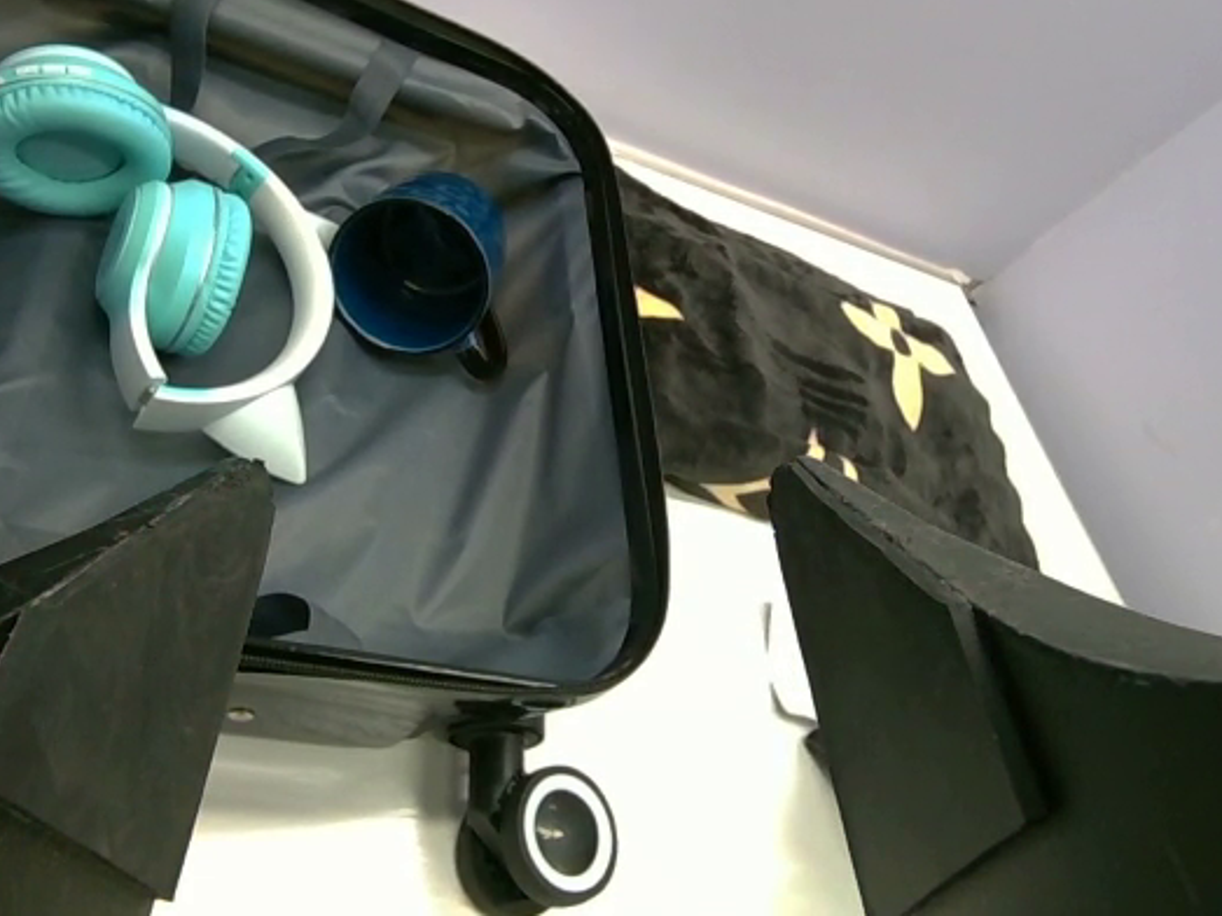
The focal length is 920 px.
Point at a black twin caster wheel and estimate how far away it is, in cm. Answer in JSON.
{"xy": [536, 844], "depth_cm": 37.1}
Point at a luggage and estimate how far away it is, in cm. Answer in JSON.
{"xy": [468, 571], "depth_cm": 46.1}
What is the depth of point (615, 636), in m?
0.39
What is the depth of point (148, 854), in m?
0.11
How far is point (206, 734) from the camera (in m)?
0.12
